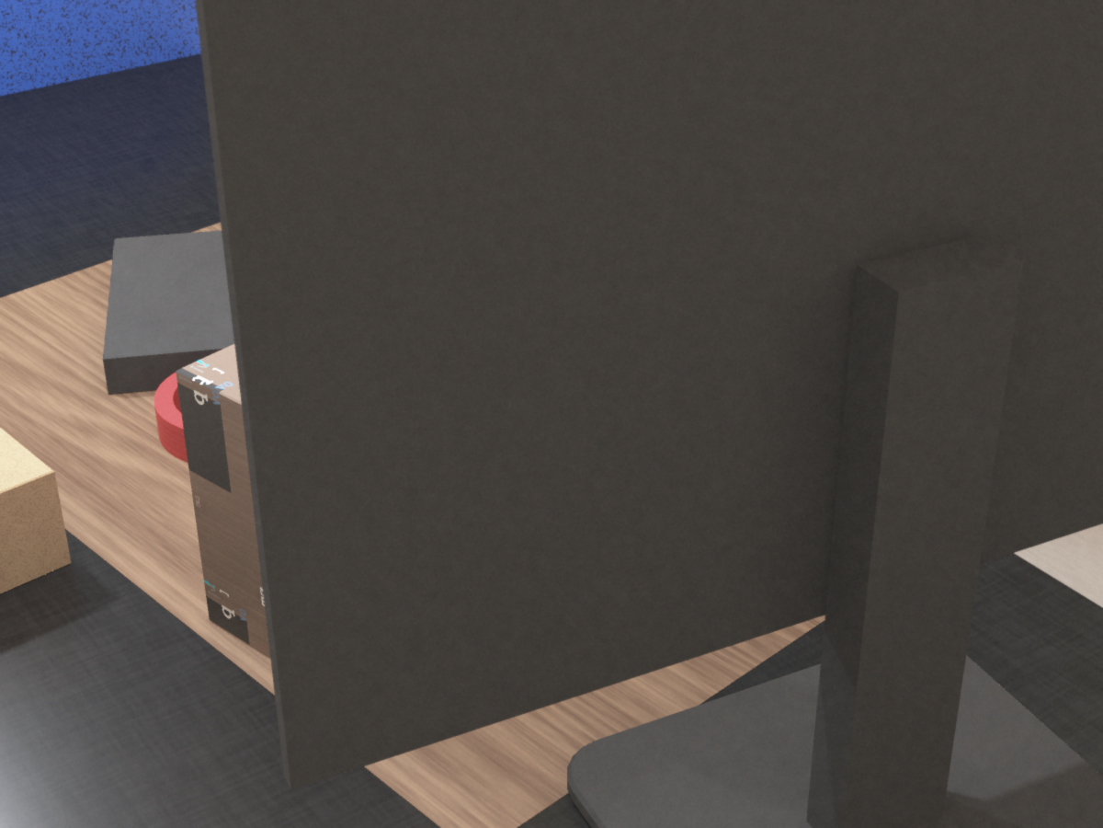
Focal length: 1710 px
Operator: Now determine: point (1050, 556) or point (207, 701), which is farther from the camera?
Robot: Point (1050, 556)
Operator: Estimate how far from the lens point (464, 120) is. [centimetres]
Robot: 52.1 centimeters
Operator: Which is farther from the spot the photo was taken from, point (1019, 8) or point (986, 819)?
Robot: Point (986, 819)
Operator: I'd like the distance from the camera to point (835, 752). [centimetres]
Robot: 71.6 centimeters
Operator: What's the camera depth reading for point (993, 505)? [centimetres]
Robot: 71.6 centimeters
